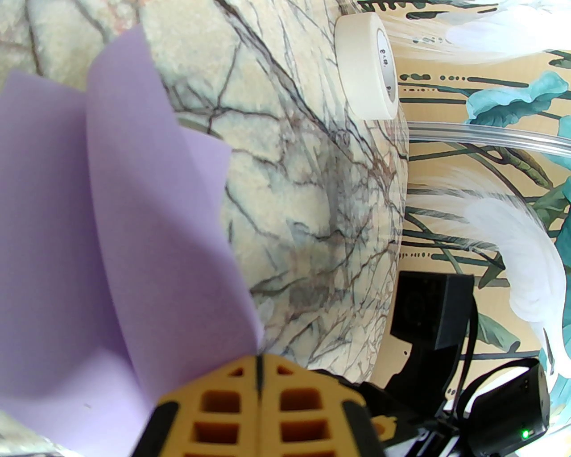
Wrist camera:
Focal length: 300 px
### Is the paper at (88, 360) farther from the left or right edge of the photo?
right

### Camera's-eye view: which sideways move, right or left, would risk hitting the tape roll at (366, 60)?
right

